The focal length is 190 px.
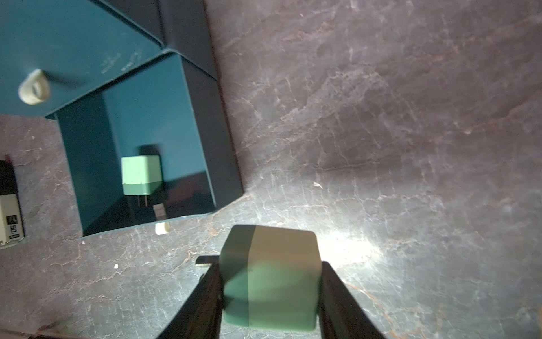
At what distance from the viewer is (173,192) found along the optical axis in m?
0.249

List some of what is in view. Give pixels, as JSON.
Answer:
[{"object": "green plug", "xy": [275, 278]}]

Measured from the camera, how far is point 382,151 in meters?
0.175

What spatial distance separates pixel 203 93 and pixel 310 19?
12.7 centimetres

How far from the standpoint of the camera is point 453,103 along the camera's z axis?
0.157 m

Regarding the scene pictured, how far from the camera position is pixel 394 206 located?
17.3 cm

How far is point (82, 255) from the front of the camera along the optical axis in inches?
12.46

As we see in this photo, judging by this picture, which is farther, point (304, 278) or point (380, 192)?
point (380, 192)

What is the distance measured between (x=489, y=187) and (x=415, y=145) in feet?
0.196

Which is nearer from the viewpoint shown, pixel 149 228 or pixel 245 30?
pixel 245 30

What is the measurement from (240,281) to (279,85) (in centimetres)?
17.7

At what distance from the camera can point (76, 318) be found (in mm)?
327

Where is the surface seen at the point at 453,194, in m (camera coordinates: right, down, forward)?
(0.157, 0.022, 0.160)

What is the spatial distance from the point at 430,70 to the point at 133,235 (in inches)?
15.46

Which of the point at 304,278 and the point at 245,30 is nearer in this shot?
the point at 304,278

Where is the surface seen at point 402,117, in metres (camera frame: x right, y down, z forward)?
(0.121, -0.041, 0.169)

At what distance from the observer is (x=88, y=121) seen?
9.62 inches

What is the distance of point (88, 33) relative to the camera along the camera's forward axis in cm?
12.0
